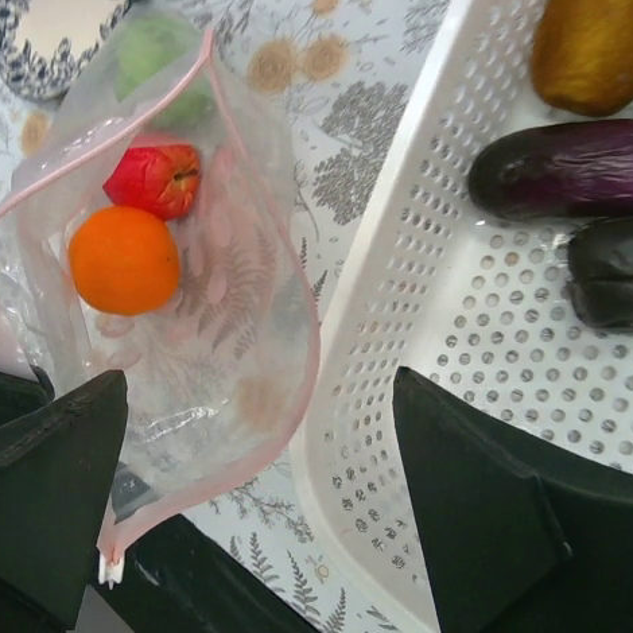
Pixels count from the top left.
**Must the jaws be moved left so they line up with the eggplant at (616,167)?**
Nope

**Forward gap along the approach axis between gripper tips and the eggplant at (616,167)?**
Approx. 10.9 cm

